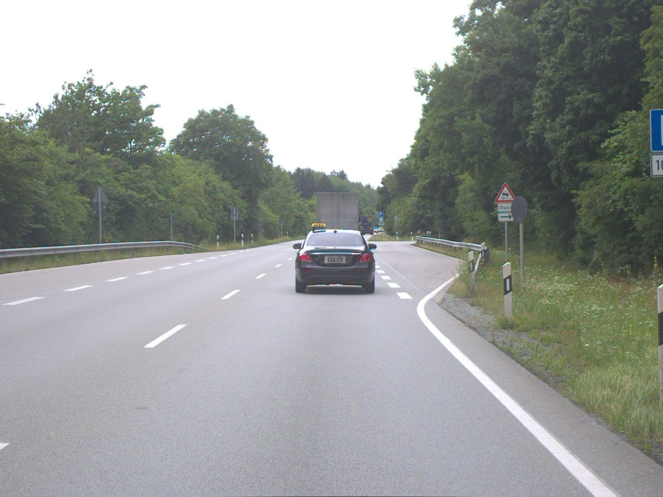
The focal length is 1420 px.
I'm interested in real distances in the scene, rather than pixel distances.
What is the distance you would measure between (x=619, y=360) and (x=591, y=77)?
33.9 meters

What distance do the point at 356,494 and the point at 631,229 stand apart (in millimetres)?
35108

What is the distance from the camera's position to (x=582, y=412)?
11.7 m

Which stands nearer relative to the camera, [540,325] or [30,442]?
[30,442]

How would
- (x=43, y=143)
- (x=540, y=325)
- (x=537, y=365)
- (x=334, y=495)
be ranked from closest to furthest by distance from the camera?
(x=334, y=495)
(x=537, y=365)
(x=540, y=325)
(x=43, y=143)

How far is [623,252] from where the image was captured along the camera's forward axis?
1617 inches

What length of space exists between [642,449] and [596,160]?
36707 millimetres

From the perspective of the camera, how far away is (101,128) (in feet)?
248

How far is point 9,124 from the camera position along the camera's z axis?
2217 inches

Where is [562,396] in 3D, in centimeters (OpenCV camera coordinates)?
(209, 133, 1279)

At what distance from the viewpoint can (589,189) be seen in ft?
169

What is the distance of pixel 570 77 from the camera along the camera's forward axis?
4707 cm

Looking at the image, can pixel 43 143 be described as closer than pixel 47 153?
No

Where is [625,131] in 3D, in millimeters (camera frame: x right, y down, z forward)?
(8305, -3285, 40009)

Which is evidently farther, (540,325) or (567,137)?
(567,137)

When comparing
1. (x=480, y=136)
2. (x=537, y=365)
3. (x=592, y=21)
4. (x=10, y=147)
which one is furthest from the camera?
(x=480, y=136)

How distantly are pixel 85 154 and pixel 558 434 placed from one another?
6307cm

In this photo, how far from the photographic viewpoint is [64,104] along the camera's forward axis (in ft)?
248

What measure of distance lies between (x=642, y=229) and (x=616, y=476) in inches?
1347

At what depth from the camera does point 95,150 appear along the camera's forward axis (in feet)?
250

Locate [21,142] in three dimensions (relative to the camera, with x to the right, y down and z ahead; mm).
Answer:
(-12516, -4240, 57359)

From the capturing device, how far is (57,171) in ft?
191

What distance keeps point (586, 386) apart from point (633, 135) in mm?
26945
